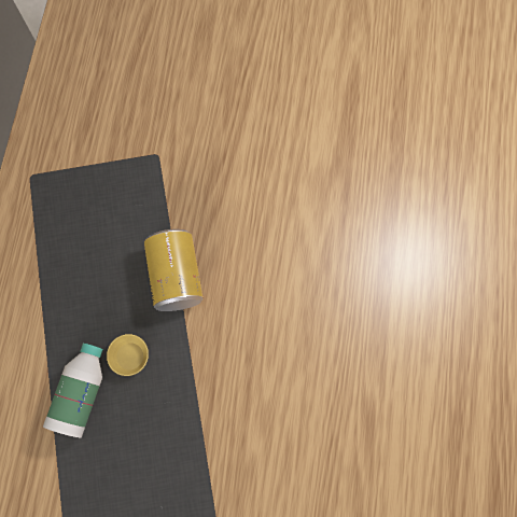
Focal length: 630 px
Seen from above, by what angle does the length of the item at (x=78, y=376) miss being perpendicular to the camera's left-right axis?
13°

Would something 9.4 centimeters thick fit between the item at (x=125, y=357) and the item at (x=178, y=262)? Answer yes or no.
no

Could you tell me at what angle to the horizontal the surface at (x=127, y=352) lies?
0°

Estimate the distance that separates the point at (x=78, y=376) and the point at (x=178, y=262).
21.5 centimeters

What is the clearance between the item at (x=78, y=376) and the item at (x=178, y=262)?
9.7 centimeters

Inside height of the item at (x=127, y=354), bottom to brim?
1.9 centimeters

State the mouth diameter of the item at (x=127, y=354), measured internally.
5.8 centimeters

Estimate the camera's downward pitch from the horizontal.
75°

